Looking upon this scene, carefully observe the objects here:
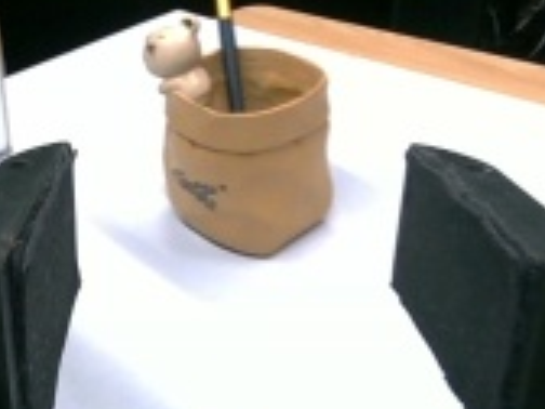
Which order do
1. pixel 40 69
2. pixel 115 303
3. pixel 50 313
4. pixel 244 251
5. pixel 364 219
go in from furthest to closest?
pixel 40 69, pixel 364 219, pixel 244 251, pixel 115 303, pixel 50 313

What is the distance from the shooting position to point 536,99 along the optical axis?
49.2cm

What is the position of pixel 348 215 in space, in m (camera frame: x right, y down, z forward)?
(0.037, 0.005, 0.361)

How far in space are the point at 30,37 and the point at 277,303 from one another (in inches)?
36.82

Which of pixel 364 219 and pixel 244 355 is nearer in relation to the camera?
pixel 244 355

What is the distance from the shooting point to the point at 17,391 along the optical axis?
0.075 metres

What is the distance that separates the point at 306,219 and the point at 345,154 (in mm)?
86

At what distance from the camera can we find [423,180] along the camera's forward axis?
10.6 centimetres

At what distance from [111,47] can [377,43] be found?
223 mm

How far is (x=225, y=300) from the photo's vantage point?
0.312 metres

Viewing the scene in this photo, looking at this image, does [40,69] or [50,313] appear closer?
[50,313]

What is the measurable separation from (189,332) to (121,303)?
38mm

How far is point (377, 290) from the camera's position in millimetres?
314

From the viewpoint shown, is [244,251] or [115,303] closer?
[115,303]

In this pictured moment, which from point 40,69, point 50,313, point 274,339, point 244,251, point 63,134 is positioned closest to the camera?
point 50,313

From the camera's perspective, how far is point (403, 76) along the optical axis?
1.635ft

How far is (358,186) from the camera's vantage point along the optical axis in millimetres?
383

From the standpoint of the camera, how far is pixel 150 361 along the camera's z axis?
0.925ft

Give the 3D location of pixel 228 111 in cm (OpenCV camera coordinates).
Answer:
(-2.3, -4.7, 35.3)

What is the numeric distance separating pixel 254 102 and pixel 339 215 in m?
0.071

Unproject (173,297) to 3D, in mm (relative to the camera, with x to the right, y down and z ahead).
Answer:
(-45, 41, 316)

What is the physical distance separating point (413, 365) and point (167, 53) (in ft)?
0.540

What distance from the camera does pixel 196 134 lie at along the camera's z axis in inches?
12.28
